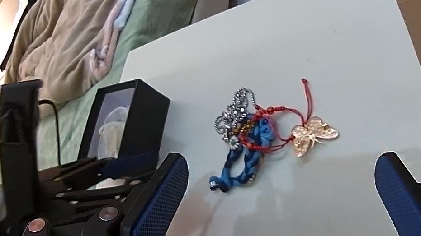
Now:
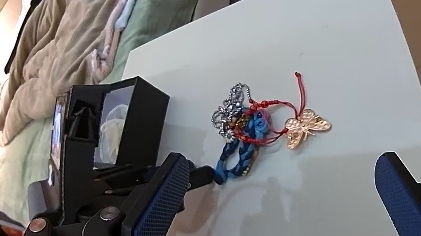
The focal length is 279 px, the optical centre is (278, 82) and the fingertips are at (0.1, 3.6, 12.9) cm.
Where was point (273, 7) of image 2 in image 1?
[278, 10]
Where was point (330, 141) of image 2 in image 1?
[338, 149]
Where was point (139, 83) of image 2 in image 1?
[139, 85]
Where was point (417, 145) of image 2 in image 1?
[415, 147]
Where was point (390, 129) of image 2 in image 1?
[396, 134]
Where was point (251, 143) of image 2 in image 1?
[257, 150]
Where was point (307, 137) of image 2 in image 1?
[315, 145]
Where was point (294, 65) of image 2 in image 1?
[300, 71]
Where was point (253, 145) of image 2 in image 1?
[258, 152]
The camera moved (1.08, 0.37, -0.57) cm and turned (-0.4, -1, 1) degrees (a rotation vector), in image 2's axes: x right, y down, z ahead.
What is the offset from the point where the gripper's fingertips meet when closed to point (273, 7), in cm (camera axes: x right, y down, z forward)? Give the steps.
Match in image 1: (278, 10)
Lens distortion: small
Without the rotation = (278, 10) rotated by (0.4, 1, -1) degrees = (282, 8)
Disparity in x = 282 - 273 = 9 px, too small to triangulate
Depth: about 34.6 cm
Right of the camera: about -0.7 cm
Down from the camera: about -9.6 cm
From the fingertips = (right, down, depth) - fingertips = (-0.7, -9.6, 34.6) - (0.1, 3.6, 12.9) = (-0.8, -13.2, 21.7) cm
Between the fingers? no
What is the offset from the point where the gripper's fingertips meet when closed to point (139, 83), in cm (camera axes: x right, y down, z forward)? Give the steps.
Match in image 1: (139, 85)
Lens distortion: too large to triangulate
Depth: about 31.1 cm
Right of the camera: about -17.1 cm
Down from the camera: about 0.1 cm
From the fingertips = (right, down, depth) - fingertips = (-17.1, 0.1, 31.1) - (0.1, 3.6, 12.9) = (-17.2, -3.5, 18.2) cm
Between the fingers? no
